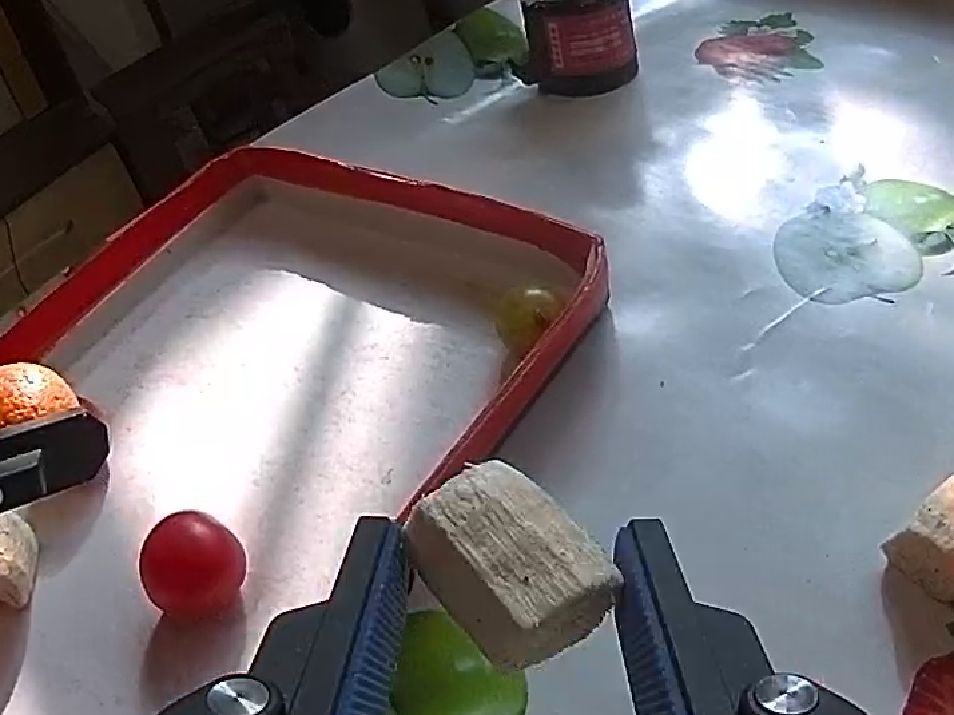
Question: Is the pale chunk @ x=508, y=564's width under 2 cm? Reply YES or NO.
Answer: NO

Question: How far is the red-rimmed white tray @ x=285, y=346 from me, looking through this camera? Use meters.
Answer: Around 0.313 m

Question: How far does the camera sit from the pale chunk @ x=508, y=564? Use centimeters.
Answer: Around 11.3 cm

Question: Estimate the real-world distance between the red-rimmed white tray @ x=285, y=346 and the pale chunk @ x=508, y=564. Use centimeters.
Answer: Around 22.0 cm

